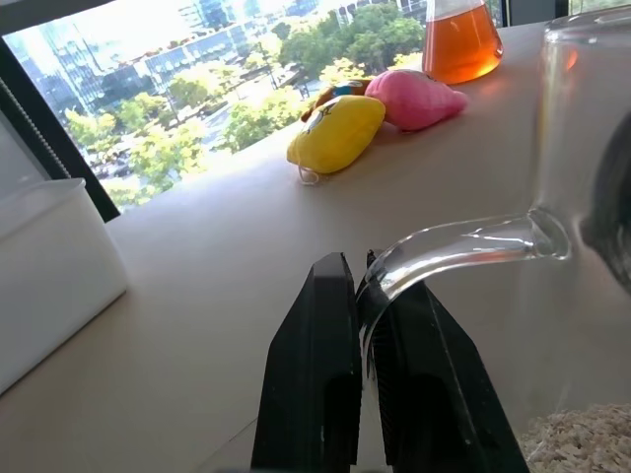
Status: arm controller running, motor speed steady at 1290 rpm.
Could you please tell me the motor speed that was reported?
1290 rpm
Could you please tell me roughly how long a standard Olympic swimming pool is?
A standard Olympic swimming pool is 50 metres long.
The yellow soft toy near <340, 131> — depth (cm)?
35.8 cm, roughly.
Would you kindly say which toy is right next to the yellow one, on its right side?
The pink plush toy is right next to the yellow one.
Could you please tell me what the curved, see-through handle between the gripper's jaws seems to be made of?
Clear glass or plastic
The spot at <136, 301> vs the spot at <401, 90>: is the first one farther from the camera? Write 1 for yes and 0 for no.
0
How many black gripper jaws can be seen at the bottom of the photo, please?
Two jaws
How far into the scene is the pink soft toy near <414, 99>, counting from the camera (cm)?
It's roughly 37.1 cm from the lens.
